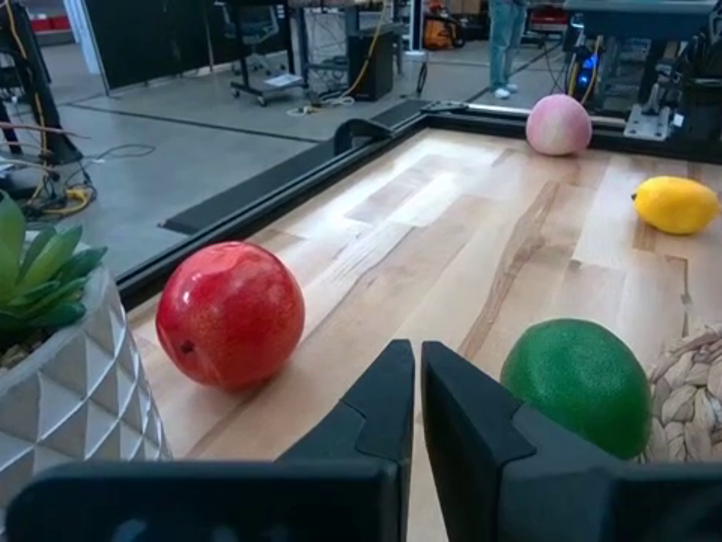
Prompt: Test: the red apple width greater than 61 millimetres?
[1] Yes
[2] No
Response: 1

